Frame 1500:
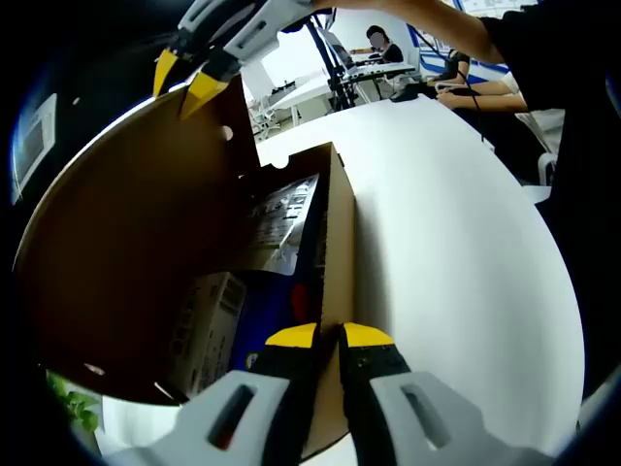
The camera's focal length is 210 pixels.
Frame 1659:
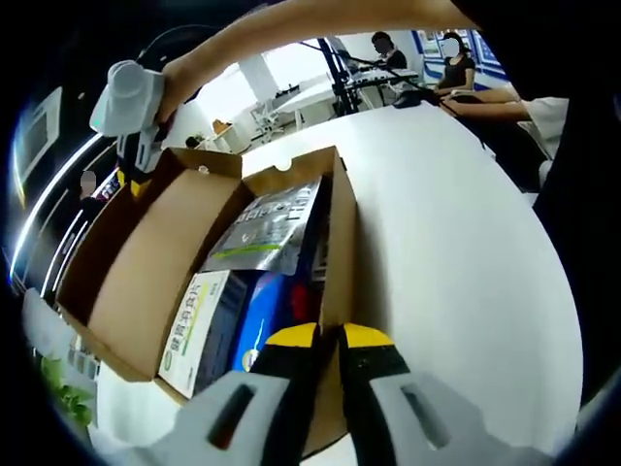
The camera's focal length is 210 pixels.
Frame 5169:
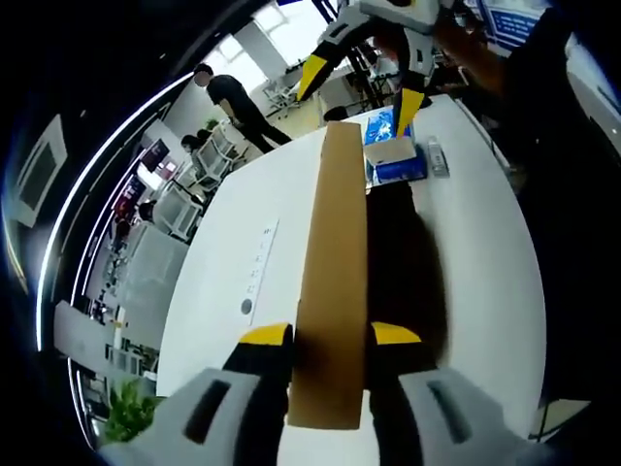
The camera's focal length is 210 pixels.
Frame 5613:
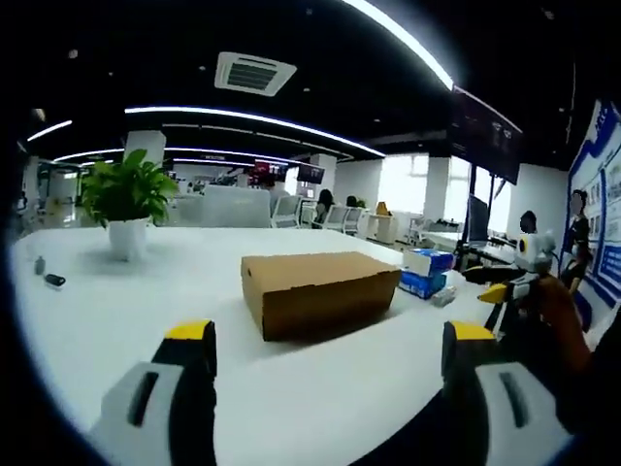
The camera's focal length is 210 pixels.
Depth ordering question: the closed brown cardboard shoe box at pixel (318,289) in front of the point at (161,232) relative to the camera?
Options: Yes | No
Yes
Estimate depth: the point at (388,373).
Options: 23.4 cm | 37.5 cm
23.4 cm
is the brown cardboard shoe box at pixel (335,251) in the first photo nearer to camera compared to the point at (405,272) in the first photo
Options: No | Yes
Yes
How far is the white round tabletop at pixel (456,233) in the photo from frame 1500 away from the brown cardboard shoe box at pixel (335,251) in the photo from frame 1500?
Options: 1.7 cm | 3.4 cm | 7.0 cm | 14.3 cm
14.3 cm
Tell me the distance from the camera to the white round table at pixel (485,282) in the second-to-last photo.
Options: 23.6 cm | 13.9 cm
23.6 cm
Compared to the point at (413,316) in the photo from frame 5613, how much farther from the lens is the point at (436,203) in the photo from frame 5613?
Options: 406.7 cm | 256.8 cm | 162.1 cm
406.7 cm
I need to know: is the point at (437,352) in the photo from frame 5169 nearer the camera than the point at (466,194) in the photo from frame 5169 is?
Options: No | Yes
Yes
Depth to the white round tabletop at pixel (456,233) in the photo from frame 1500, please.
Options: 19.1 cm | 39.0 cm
19.1 cm
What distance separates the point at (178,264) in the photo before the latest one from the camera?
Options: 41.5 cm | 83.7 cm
83.7 cm
